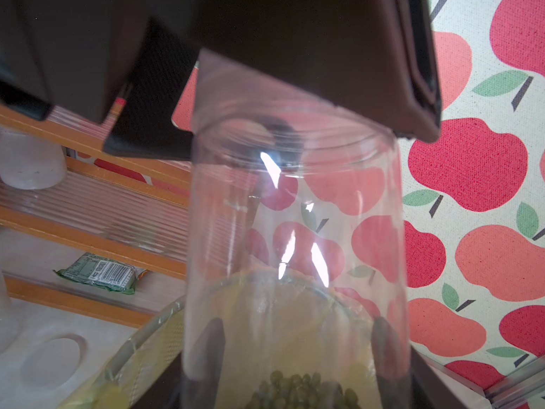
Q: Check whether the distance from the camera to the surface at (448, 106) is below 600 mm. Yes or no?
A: Yes.
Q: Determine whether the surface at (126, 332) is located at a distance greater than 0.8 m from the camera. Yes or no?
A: No.
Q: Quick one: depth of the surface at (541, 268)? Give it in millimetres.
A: Approx. 413 mm.
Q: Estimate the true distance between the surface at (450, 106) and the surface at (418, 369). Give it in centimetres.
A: Approx. 44.7 cm.
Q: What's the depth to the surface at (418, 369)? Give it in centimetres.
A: Approx. 6.5 cm.
